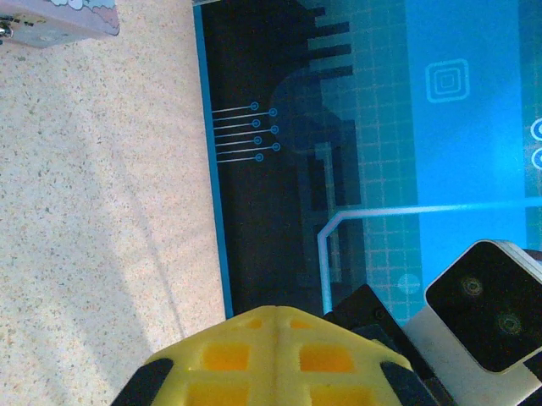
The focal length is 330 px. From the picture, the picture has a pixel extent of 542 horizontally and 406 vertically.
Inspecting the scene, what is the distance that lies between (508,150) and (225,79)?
58.8cm

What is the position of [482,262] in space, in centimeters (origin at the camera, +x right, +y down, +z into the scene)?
(8.8, 2.5, 13.6)

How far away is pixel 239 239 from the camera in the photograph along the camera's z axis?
29.44 inches

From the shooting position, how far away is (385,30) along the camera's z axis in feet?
2.128

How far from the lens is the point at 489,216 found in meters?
0.640

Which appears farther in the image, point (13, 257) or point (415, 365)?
point (13, 257)

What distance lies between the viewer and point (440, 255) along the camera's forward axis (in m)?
0.666

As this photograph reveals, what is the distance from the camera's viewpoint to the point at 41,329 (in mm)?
273

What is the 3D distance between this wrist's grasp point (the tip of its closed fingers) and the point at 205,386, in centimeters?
3.8

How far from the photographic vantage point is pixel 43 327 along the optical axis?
0.898ft

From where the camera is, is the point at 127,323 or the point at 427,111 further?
the point at 427,111

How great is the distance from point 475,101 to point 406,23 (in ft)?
0.666

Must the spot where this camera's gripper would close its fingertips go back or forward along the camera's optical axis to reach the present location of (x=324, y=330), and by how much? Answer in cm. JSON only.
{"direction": "back", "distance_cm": 1.8}

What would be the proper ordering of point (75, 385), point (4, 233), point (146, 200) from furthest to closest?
point (146, 200) > point (75, 385) > point (4, 233)

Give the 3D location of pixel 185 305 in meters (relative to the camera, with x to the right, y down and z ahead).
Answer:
(-0.136, 0.163, 0.519)

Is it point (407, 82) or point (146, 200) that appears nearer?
point (146, 200)

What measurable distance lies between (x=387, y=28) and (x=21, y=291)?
71.3cm

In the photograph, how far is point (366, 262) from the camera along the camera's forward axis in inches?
27.46

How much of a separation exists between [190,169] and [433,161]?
472mm

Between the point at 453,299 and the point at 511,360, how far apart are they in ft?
0.094

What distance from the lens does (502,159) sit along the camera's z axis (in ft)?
2.054

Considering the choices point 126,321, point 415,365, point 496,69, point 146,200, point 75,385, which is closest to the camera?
point 415,365

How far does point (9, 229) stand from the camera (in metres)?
0.252

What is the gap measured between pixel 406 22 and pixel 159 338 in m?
0.707

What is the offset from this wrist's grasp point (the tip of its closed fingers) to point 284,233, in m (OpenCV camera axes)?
(0.030, 0.035, 0.633)

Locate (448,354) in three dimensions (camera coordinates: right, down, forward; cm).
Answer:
(7.8, 6.7, 14.3)

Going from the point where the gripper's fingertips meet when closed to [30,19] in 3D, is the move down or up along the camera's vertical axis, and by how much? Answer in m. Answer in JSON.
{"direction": "up", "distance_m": 0.155}
